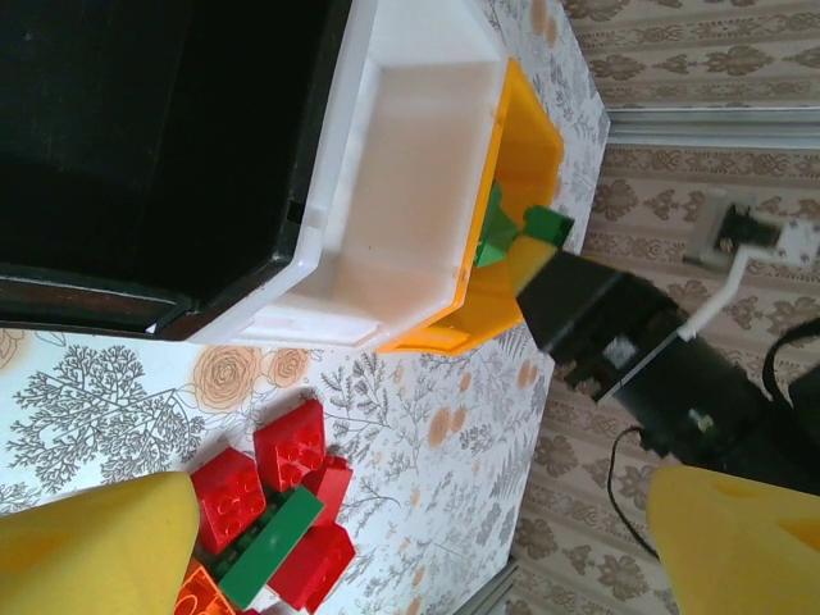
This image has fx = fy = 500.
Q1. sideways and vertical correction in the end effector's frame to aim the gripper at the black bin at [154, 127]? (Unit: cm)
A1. left: 10.6 centimetres, then up: 5.1 centimetres

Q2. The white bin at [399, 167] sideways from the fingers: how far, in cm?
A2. left: 1.2 centimetres

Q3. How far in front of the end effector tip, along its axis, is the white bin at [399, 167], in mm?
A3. about 241 millimetres

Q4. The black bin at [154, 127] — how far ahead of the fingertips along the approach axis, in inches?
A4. about 5.5 inches

